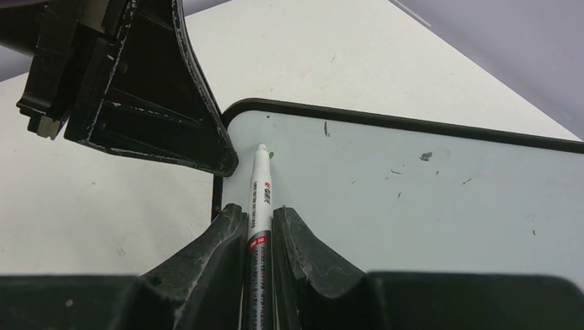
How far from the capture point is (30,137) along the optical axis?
0.395 m

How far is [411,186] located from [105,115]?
16.3 centimetres

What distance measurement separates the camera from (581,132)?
0.535 meters

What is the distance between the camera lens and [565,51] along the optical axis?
508 mm

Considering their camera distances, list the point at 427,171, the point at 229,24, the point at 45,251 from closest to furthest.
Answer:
the point at 427,171 → the point at 45,251 → the point at 229,24

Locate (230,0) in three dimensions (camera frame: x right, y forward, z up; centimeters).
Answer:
(-10.2, 60.4, 27.3)

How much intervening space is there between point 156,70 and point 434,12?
0.603 meters

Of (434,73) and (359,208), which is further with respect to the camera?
(434,73)

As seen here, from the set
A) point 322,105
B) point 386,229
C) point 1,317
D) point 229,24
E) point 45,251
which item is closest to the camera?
point 1,317

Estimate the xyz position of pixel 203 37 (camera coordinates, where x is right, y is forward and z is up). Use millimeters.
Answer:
(-130, 530, 187)

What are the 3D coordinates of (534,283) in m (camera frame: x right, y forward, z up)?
(0.021, 0.034, -0.010)

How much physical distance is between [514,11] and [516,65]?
0.078 m

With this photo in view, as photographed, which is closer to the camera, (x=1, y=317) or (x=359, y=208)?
(x=1, y=317)

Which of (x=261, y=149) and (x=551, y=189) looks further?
(x=551, y=189)

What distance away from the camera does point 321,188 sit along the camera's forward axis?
214 millimetres

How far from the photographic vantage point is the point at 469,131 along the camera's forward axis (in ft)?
0.656

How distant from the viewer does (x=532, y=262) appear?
24.0cm

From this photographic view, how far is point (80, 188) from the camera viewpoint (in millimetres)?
370

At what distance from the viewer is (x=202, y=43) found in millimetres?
522

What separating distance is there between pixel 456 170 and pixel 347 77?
0.342 m

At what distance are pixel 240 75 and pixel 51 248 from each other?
0.306 m

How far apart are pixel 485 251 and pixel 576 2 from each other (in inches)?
16.45

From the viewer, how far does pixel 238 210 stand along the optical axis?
5.18 inches
